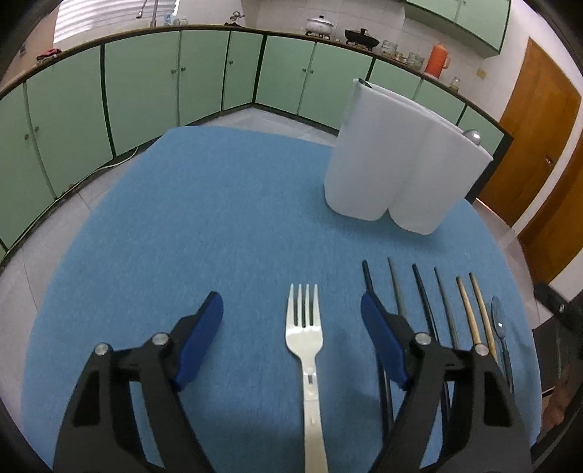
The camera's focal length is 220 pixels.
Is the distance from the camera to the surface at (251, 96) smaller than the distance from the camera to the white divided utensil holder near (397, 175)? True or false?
False
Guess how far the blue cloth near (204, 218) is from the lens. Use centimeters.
17.7cm
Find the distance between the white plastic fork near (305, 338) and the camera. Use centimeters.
12.8cm
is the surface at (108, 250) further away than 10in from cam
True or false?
False
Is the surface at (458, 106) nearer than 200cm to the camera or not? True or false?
True
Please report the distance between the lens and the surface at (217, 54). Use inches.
42.2in
